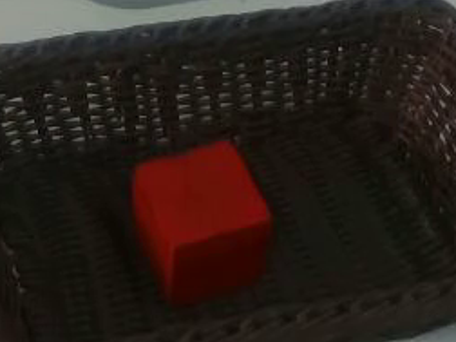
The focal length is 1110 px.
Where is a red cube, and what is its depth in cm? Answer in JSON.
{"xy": [201, 212], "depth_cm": 49.2}
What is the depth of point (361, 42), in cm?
58.2
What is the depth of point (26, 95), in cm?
55.1
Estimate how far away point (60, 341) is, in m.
0.513
